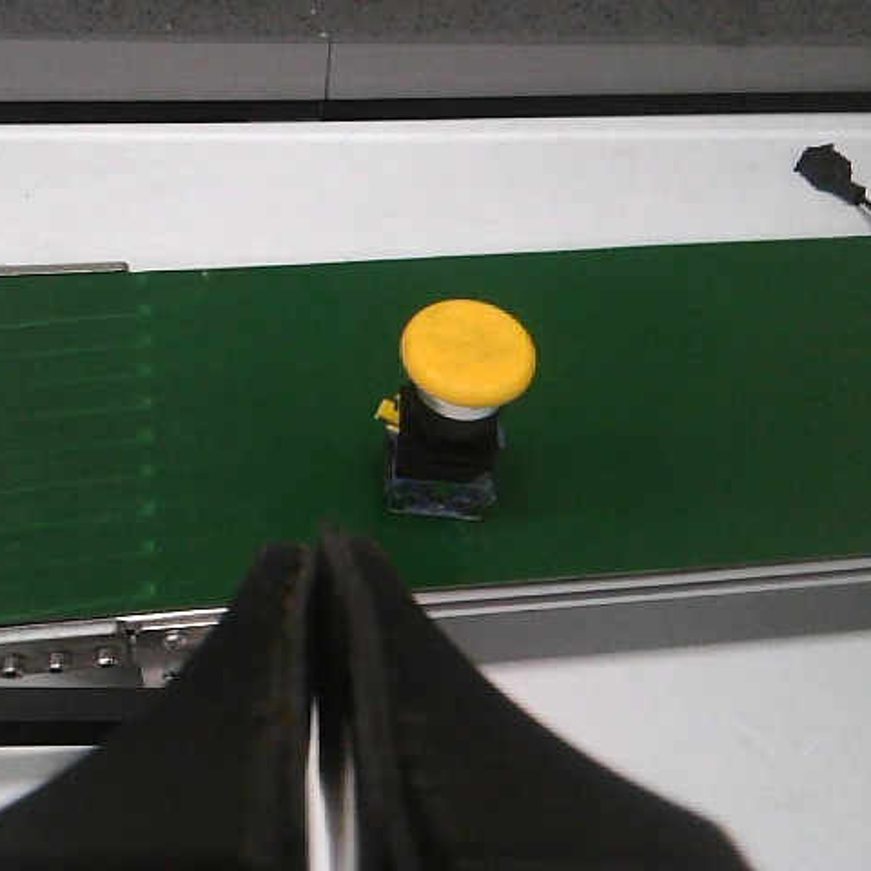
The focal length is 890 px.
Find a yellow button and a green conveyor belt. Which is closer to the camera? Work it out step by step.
Yellow button: pixel (465, 352), depth ≈ 25.6 cm
Green conveyor belt: pixel (118, 430), depth ≈ 32.1 cm
Compare the depths: 25.6 < 32.1
Closer: yellow button
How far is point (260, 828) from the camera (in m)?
0.060
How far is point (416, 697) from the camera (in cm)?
7.7
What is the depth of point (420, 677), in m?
0.081
